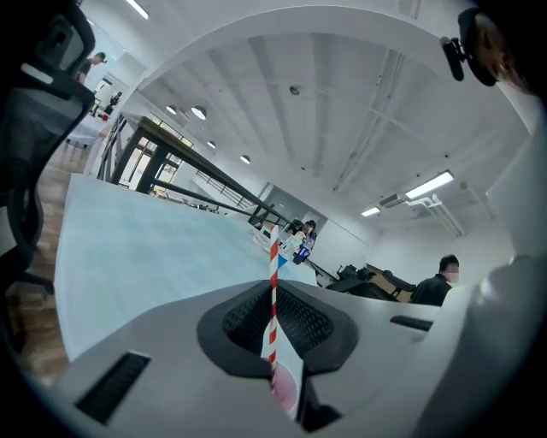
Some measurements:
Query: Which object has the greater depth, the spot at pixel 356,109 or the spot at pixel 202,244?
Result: spot at pixel 356,109
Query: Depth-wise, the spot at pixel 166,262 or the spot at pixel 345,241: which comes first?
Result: spot at pixel 166,262
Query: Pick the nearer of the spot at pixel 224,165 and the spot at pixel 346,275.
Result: spot at pixel 346,275
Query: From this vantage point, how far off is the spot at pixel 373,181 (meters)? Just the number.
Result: 3.46
